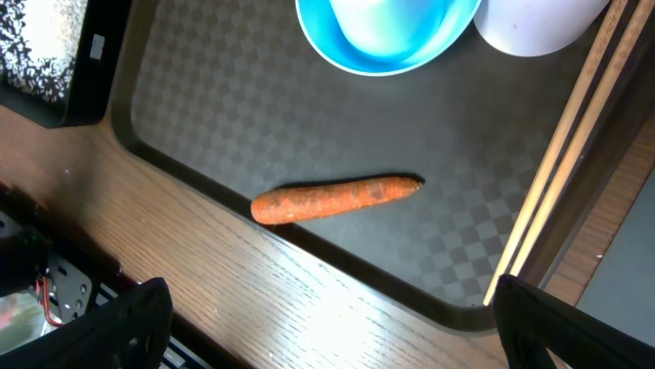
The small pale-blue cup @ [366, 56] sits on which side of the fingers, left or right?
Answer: right
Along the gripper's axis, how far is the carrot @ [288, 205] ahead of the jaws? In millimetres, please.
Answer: 156 mm
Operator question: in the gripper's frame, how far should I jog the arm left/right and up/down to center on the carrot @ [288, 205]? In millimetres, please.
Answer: left 29 mm, down 52 mm
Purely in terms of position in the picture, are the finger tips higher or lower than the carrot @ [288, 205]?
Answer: lower
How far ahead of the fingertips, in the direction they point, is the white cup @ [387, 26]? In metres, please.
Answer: 0.147 m
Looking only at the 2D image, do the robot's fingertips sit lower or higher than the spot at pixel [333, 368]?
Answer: higher
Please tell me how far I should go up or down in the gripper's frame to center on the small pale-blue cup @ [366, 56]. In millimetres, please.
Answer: up 55 mm
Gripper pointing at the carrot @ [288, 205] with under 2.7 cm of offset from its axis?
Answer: no
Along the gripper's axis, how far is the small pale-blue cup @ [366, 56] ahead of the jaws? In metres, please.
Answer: 0.180 m
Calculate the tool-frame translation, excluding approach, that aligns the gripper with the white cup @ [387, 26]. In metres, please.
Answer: right 0.037 m, up 0.074 m
